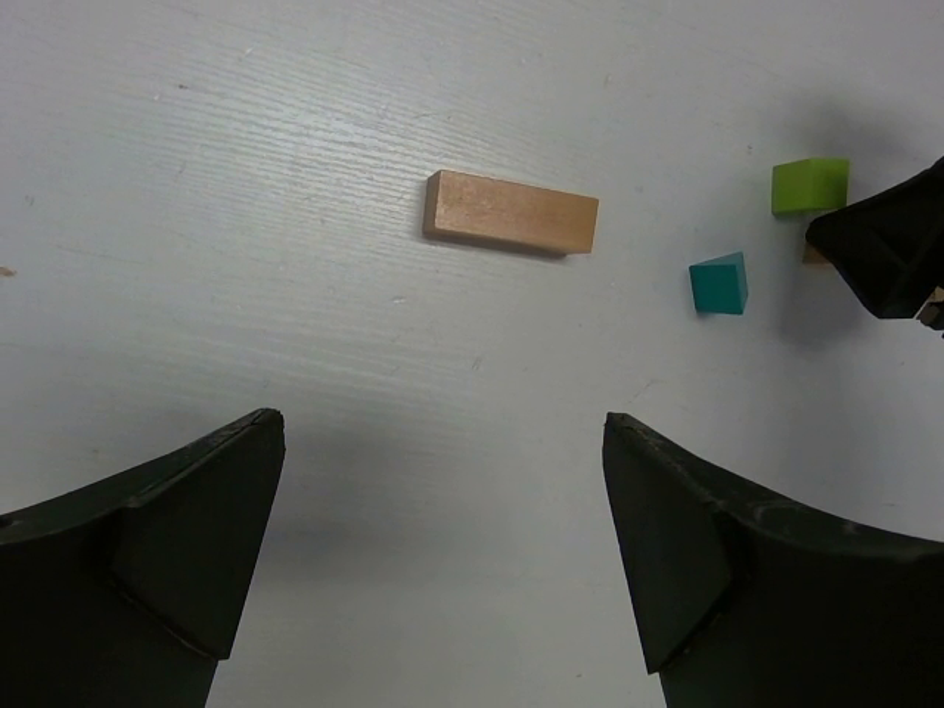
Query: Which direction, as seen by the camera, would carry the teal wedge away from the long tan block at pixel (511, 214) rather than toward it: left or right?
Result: right
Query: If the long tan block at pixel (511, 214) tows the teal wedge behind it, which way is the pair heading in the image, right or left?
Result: left
